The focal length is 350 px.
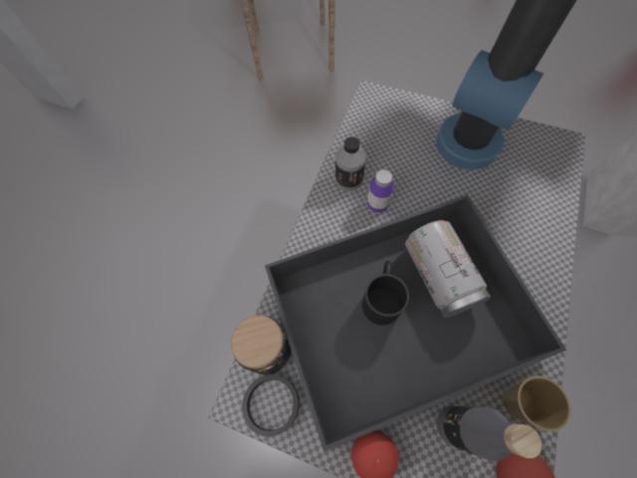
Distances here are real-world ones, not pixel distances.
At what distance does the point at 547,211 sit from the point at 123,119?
6.225 feet

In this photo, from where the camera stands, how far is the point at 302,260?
0.646 m

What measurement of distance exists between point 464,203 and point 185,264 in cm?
115.1

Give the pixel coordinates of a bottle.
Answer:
(380, 191)

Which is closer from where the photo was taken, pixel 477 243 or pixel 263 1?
pixel 477 243

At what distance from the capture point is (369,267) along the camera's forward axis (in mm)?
689

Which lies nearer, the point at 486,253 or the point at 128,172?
the point at 486,253

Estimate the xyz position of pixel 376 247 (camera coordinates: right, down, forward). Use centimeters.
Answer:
(11.6, 1.7, 70.6)

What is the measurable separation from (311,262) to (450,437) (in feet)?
1.168

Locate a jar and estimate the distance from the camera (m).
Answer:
(260, 345), 0.536 m

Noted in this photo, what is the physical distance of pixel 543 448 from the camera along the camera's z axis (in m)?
0.557

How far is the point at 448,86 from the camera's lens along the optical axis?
5.966ft

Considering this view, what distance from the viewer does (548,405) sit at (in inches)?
21.65

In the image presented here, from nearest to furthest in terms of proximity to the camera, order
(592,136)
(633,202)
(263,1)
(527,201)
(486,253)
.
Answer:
1. (486,253)
2. (527,201)
3. (633,202)
4. (592,136)
5. (263,1)

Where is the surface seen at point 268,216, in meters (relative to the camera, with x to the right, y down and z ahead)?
(-0.219, -0.097, 1.539)

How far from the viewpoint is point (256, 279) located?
4.664ft

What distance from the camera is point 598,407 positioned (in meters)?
1.191

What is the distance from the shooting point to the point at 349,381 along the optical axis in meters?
0.605

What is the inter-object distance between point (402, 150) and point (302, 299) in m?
0.409
